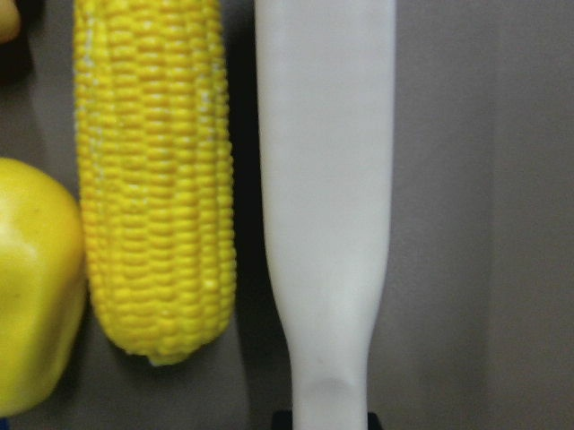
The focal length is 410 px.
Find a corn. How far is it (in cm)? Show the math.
Location: (156, 167)
Edges: (80, 185), (231, 175)
Apparent size = √((231 − 80)² + (185 − 175)²) = 151 px
True size ≈ 4.8 cm
Depth = focal length × true size ÷ apparent size = 410 × 4.8 ÷ 151 = 13.0 cm
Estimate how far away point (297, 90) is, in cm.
10.6
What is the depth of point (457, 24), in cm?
16.9
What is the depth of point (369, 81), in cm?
10.6
